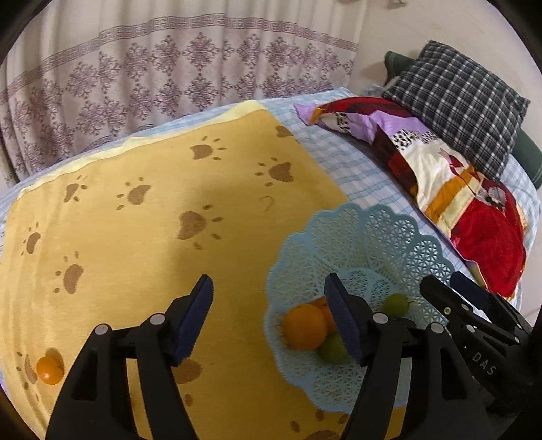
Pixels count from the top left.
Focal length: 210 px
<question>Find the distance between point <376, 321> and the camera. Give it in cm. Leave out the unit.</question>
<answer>7.1</answer>
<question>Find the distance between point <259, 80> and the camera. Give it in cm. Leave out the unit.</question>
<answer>70.5</answer>
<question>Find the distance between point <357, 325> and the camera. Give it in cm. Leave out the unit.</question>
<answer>7.1</answer>
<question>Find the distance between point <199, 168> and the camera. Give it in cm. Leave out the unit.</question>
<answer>31.4</answer>
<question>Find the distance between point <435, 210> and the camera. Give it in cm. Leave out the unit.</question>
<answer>27.8</answer>
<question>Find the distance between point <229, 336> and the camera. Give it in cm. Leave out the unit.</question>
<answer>17.5</answer>
